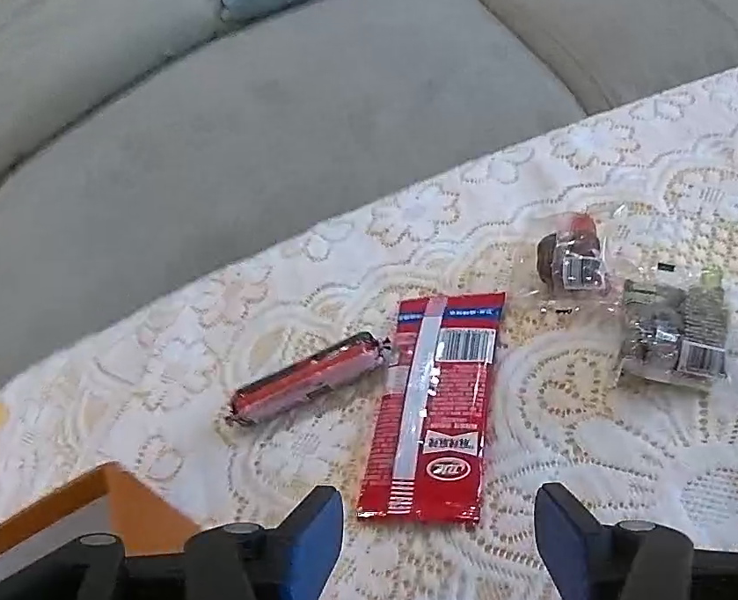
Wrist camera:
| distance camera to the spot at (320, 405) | 14.2 in |
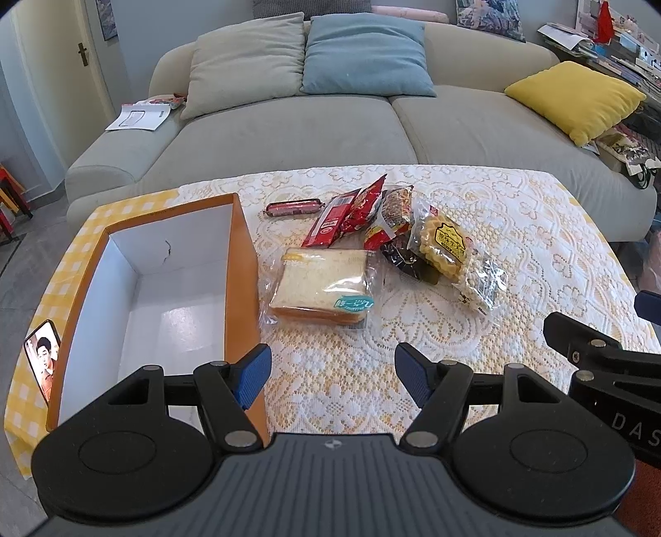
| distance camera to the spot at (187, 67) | 37.2 in |
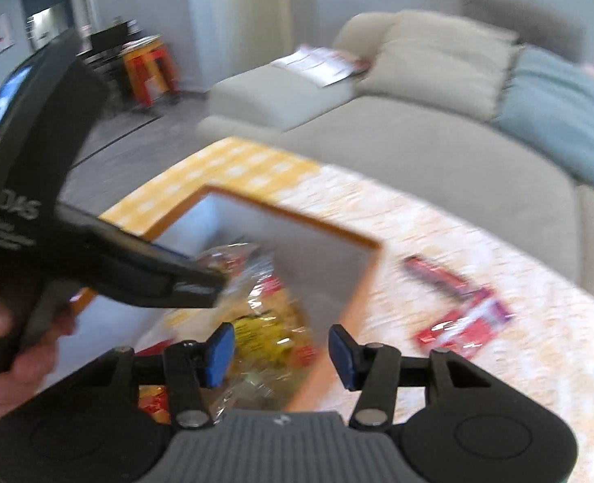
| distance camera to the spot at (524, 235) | 16.5 in |
